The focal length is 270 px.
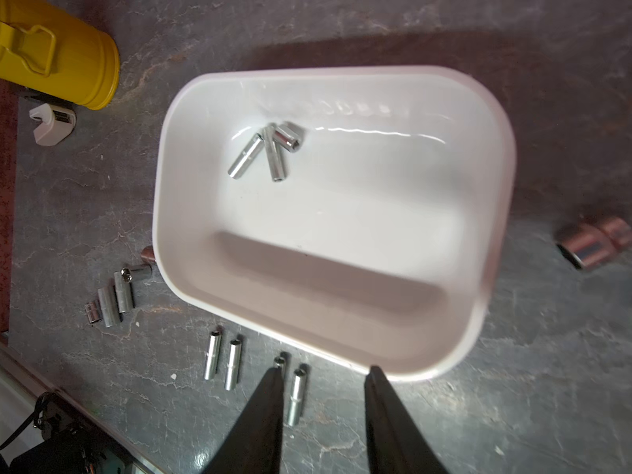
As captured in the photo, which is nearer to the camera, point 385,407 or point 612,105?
point 385,407

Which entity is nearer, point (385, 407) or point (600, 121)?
point (385, 407)

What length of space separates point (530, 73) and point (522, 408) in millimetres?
213

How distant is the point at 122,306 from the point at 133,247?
0.07 metres

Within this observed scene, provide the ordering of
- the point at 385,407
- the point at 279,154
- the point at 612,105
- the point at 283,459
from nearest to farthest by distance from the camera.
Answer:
1. the point at 385,407
2. the point at 612,105
3. the point at 279,154
4. the point at 283,459

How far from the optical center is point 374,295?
0.715 ft

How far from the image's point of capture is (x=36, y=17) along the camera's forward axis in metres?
0.27

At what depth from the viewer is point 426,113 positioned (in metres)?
0.17

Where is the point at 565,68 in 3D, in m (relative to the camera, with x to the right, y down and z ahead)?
(0.160, -0.101, 0.166)

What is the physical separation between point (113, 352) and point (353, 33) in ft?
1.50

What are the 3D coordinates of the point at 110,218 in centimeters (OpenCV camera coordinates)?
(-27.4, -2.3, 36.0)

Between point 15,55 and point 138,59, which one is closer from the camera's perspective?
point 15,55

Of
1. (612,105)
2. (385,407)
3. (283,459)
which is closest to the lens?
(385,407)

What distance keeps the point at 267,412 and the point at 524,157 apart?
208mm

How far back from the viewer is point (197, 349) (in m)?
0.31

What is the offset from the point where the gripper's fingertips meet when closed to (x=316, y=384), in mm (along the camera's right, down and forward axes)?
(-1, 77, 151)

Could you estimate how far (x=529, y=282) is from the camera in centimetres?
17.9

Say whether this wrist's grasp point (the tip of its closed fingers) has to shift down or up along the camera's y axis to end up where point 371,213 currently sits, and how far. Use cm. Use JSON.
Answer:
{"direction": "up", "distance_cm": 6.8}

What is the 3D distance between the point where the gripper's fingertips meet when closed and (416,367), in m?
0.08

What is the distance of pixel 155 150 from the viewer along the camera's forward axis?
0.32m

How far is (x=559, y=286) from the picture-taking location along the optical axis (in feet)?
0.56

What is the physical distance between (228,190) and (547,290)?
0.897 feet

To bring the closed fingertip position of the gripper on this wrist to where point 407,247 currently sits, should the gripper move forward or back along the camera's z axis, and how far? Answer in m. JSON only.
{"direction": "forward", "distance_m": 0.111}

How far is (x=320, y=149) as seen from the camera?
23.1 centimetres

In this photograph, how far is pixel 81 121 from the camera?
378 millimetres

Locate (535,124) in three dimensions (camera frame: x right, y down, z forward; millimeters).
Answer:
(146, -70, 173)
